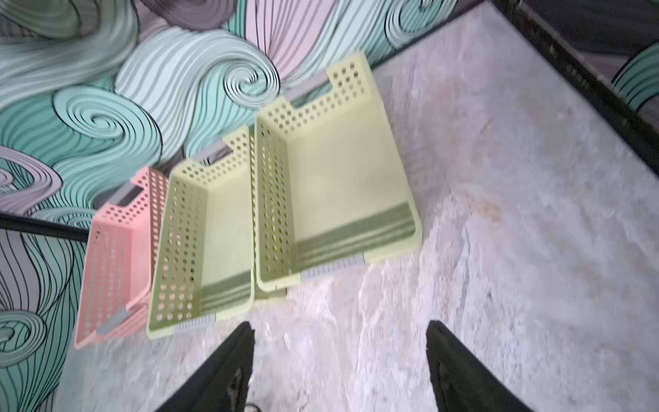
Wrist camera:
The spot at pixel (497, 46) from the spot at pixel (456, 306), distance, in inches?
roughly 14.0 in
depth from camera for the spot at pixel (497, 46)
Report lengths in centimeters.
Looks like 34.7 cm.
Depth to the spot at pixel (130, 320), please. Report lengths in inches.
17.1 in.
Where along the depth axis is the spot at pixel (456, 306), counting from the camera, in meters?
Maybe 0.266 m.
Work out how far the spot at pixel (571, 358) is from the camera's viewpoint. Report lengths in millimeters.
It's about 215 mm away.
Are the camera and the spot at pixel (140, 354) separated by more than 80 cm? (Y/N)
N
